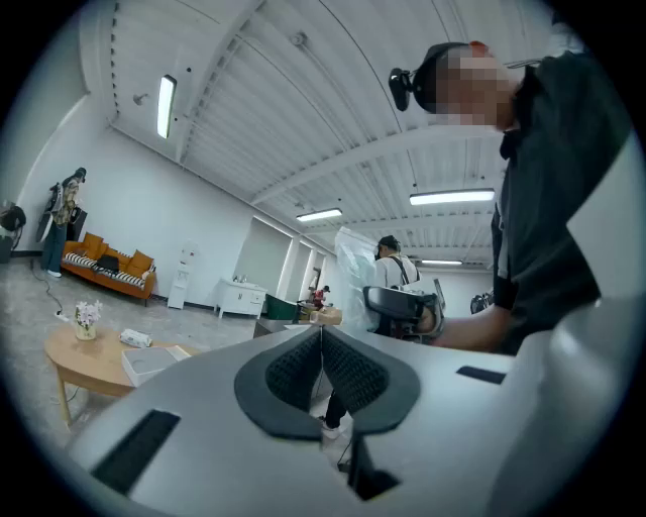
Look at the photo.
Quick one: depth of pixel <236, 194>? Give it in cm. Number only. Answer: 331.1
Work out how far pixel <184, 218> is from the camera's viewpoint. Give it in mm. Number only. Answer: 2568
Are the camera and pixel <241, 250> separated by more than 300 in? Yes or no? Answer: no
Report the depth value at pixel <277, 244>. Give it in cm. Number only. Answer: 466.6
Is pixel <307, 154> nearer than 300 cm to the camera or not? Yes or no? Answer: yes
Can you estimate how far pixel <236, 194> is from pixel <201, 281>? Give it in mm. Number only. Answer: 2211
